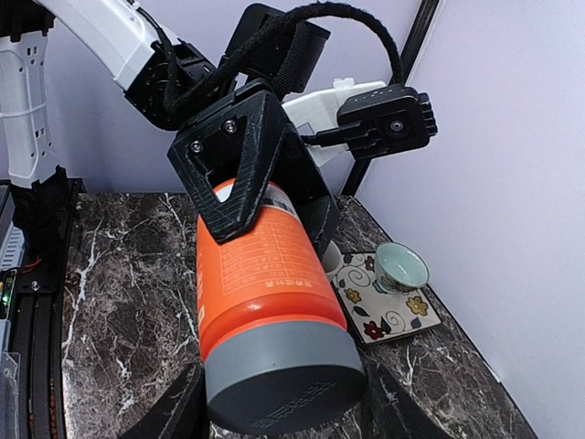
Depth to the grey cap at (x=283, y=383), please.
7.4 cm.
